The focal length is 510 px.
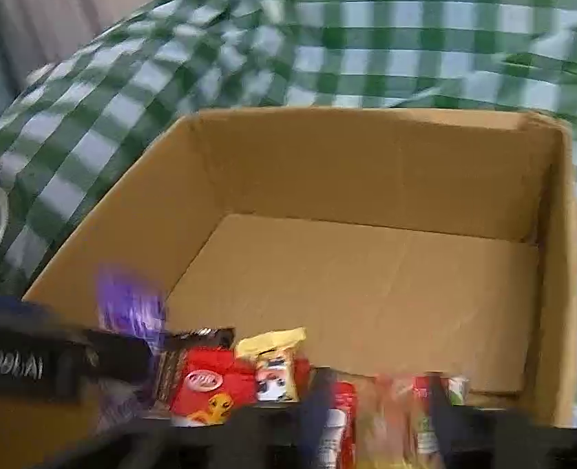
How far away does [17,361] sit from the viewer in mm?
118

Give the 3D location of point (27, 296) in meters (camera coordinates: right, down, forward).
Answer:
(-0.151, 0.033, 0.267)

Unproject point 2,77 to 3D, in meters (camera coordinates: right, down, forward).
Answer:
(-0.501, -0.267, 0.758)

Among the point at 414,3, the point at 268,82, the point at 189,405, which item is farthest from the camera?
the point at 268,82

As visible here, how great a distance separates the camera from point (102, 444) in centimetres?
8.0

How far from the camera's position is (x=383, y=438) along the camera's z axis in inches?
8.93

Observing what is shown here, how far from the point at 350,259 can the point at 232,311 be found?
91mm

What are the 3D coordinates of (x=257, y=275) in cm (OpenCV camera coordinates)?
(-2.3, 2.9, 37.6)

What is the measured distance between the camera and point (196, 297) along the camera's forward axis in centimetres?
37.3

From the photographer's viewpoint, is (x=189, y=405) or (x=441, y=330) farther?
(x=441, y=330)

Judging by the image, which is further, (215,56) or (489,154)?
(215,56)

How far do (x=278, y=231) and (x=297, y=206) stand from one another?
0.94 inches

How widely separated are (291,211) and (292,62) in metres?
0.256

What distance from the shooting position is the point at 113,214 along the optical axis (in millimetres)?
328

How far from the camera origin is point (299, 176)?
1.258ft

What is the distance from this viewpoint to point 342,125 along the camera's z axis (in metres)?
0.338

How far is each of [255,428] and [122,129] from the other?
0.411 meters

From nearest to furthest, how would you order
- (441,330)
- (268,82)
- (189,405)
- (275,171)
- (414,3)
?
(189,405) → (441,330) → (275,171) → (414,3) → (268,82)

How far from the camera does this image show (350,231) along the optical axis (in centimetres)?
38.7

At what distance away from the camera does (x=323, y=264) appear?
1.208 ft

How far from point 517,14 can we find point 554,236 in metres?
0.322

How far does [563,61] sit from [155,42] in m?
0.414

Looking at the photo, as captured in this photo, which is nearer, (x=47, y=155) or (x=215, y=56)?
(x=47, y=155)
